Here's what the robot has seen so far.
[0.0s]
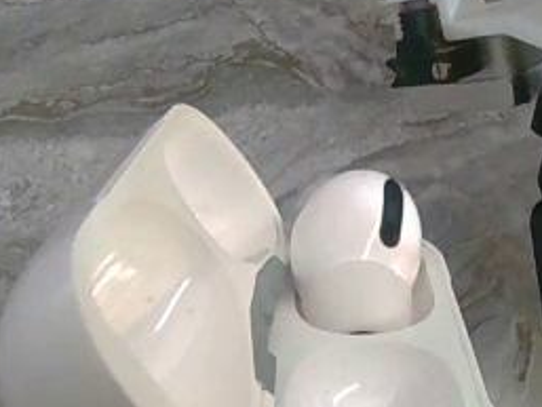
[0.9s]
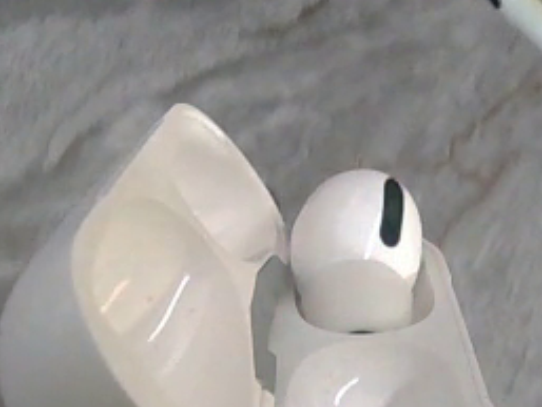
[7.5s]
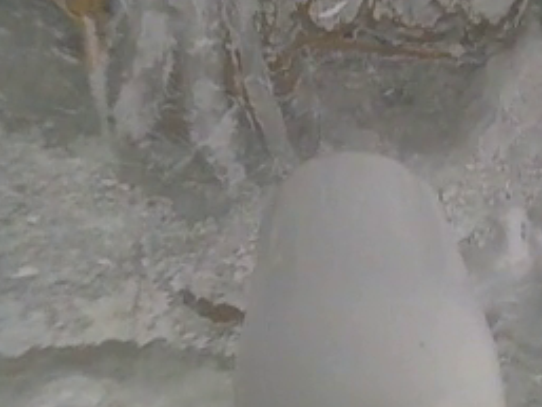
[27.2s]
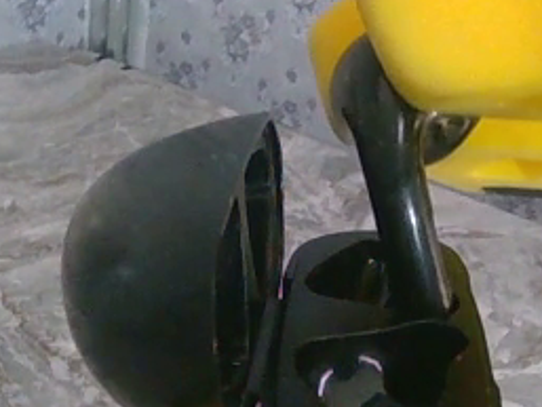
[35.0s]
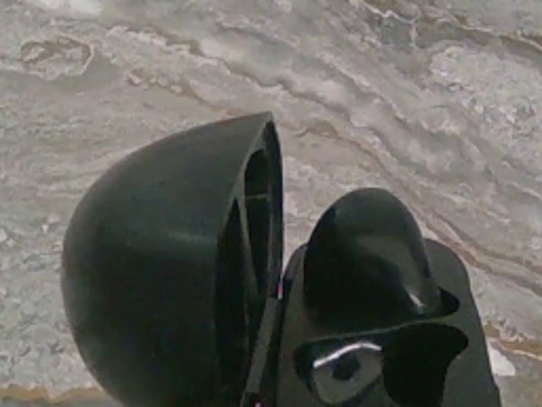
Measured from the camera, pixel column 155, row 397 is 0.073 m away.
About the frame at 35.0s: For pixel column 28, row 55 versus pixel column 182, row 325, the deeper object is pixel column 28, row 55.
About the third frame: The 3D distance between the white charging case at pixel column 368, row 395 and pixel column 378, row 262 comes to 0.012 m.
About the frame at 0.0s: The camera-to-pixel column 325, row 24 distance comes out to 0.385 m.
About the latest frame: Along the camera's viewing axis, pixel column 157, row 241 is 0.069 m out.
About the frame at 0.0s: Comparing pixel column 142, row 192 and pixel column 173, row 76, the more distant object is pixel column 173, row 76.
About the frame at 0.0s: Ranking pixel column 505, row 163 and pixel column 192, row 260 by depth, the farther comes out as pixel column 505, row 163.
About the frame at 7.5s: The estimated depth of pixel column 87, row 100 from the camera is 0.159 m.
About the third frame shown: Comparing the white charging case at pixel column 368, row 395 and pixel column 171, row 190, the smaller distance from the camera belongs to the white charging case at pixel column 368, row 395.
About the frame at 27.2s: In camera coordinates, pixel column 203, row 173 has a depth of 0.071 m.
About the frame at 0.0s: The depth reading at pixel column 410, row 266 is 0.078 m.
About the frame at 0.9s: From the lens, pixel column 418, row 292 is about 0.081 m away.
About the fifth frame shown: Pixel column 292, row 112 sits 0.278 m from the camera.
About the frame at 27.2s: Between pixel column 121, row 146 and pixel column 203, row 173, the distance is 0.545 m.
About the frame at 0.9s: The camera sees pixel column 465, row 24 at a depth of 0.286 m.
